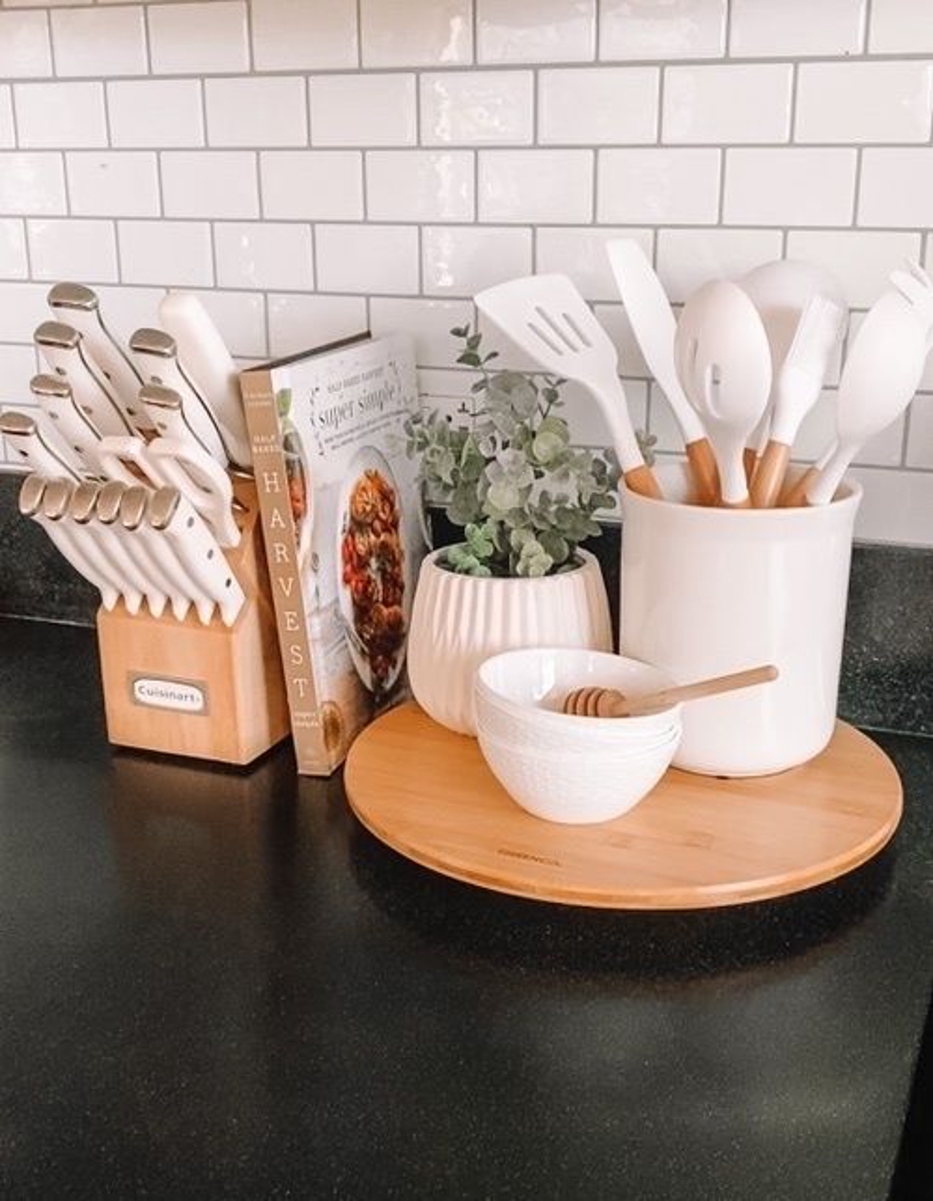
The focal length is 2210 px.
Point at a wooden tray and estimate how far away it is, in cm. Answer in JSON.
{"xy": [637, 845], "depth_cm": 125.9}
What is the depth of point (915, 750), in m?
1.43
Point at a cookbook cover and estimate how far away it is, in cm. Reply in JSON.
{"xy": [338, 532], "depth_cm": 140.4}
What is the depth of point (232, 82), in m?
1.53
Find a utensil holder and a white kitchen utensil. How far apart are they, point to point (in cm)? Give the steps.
Utensil holder: pixel (739, 620), depth ≈ 130.2 cm
White kitchen utensil: pixel (661, 353), depth ≈ 135.4 cm
Gap across the image ≈ 16.9 cm
Depth gap = 135.4 − 130.2 = 5.2 cm
Total distance = √(gap across the image² + depth gap²) = √(16.9² + 5.2²) = 17.7 cm
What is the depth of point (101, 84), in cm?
157.2
